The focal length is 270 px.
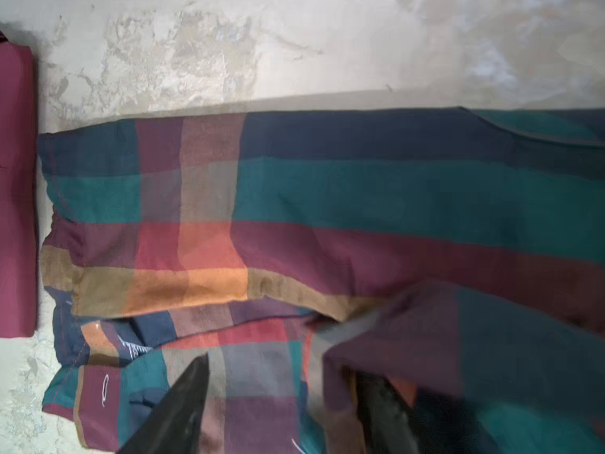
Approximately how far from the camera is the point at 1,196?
0.713 feet

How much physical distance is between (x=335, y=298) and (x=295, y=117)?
10.0 cm

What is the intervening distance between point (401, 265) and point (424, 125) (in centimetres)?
6.7

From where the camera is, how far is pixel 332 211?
0.15m

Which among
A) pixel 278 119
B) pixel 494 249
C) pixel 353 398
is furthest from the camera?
pixel 278 119

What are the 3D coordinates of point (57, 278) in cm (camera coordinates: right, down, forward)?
(-21.2, 4.2, 21.6)

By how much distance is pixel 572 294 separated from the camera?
0.397 feet

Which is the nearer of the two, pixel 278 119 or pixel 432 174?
pixel 432 174

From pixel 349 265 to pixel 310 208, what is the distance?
0.117 ft

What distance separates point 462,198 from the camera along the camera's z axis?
0.13 m

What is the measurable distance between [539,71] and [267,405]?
241 millimetres

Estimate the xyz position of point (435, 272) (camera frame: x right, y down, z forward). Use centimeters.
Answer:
(6.4, 2.0, 13.5)

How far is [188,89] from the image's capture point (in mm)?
197

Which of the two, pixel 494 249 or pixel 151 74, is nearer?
pixel 494 249

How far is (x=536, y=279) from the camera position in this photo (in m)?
0.12

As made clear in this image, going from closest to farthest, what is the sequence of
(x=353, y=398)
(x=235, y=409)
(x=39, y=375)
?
(x=353, y=398) < (x=235, y=409) < (x=39, y=375)

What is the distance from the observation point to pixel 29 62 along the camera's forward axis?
8.51 inches

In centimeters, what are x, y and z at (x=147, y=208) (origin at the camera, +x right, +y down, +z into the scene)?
(-12.0, -1.3, 19.8)

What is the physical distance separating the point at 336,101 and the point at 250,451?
0.22m

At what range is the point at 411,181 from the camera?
137 mm

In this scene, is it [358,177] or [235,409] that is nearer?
[358,177]

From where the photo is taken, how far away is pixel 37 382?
26.3 centimetres

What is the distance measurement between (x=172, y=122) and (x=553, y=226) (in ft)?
0.74
